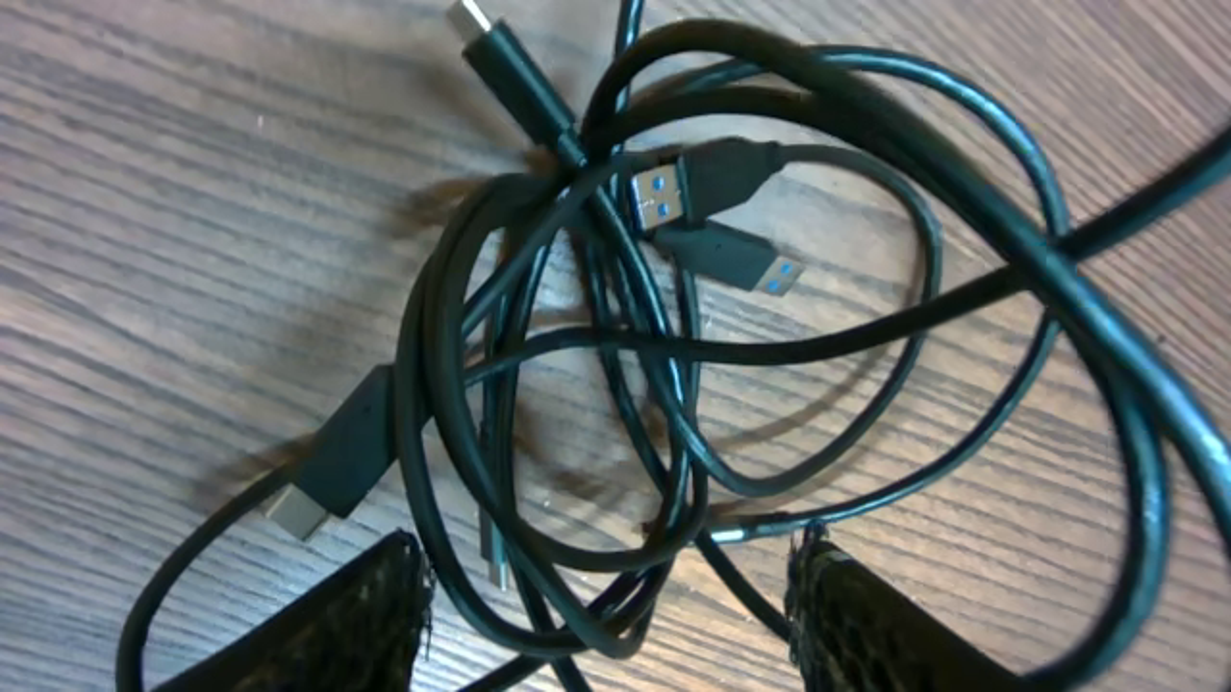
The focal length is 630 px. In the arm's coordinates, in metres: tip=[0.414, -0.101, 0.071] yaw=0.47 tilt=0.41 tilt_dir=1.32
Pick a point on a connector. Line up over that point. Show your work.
Connector: at (728, 256)
Going straight down, the gripper lands at: (533, 426)
Error right in the image ≈ 0.053 m
Error up in the image ≈ 0.046 m
Image right, in the arm's axes = (cos(yaw), sin(yaw)) = (cos(0.47), sin(0.47)) = (0.892, 0.453)
Image up, in the arm's axes = (-sin(yaw), cos(yaw)) = (-0.453, 0.892)
Move = error right × image right + error up × image up = 0.053 × (0.892, 0.453) + 0.046 × (-0.453, 0.892) = (0.026, 0.065) m
New position = tip + move = (0.414, -0.101) + (0.026, 0.065) = (0.440, -0.036) m
Length of the move = √(0.026² + 0.065²) = 0.070 m
Lined up before the move (within 0.02 m)? 0.070 ≥ 0.02, so no
